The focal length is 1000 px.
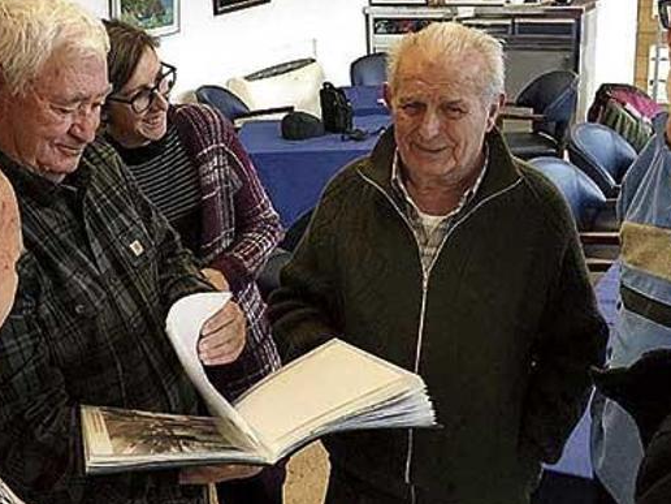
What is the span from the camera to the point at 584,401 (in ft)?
5.42

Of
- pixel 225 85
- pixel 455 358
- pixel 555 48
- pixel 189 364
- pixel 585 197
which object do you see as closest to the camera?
pixel 189 364

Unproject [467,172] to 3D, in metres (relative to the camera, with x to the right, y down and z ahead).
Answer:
(0.22, -0.13, 1.69)

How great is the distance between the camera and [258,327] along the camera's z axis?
7.55 feet

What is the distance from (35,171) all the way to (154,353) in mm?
331

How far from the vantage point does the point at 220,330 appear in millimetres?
1643

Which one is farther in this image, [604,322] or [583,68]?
[583,68]

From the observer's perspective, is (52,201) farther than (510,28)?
No

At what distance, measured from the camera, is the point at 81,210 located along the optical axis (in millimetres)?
1482

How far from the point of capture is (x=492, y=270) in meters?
1.64

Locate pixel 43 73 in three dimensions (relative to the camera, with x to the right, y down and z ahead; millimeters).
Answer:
(-418, -255, 1423)

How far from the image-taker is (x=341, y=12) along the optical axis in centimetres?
698

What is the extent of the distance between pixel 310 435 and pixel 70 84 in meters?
0.61

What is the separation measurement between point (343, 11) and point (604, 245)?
13.6 ft

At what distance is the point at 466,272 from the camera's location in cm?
164

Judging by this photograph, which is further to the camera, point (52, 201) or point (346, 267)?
point (346, 267)

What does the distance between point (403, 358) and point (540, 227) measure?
1.02ft

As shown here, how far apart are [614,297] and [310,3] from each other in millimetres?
4135

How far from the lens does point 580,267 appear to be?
1.68 m

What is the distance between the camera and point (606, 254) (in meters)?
3.70

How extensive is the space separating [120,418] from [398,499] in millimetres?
547

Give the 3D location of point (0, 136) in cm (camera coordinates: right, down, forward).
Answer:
(-49, -17, 144)

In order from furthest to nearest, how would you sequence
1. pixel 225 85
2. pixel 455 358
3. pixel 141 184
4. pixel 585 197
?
pixel 225 85 → pixel 585 197 → pixel 141 184 → pixel 455 358
